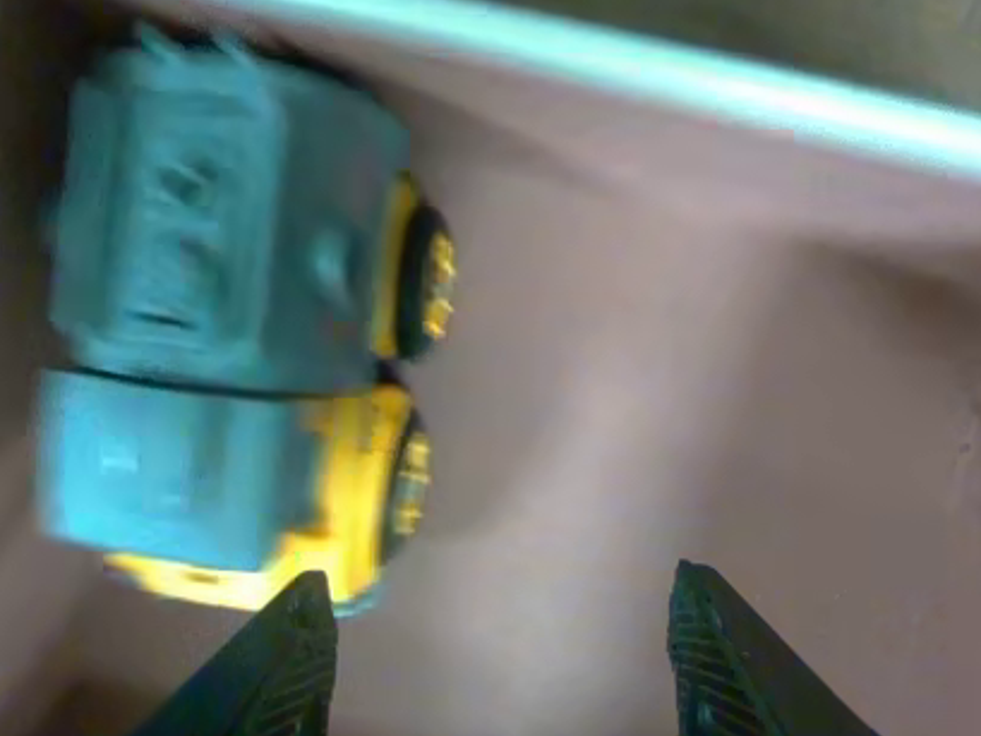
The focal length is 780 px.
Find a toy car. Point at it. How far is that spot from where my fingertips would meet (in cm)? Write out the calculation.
Where the fingertips would meet: pixel (478, 613), depth ≈ 9.5 cm
Toy car: pixel (255, 248), depth ≈ 11.3 cm
Forward = object depth - fingertip depth = 11.3 - 9.5 = 1.8 cm
Right of the fingertips ≈ -3.2 cm
Down from the fingertips ≈ -4.6 cm
Straight-line distance = √(forward² + right² + down²) = √(1.8² + (-3.2)² + (-4.6)²) = 5.9 cm
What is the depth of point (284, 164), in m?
0.112
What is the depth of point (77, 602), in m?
0.181
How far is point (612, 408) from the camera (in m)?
0.181
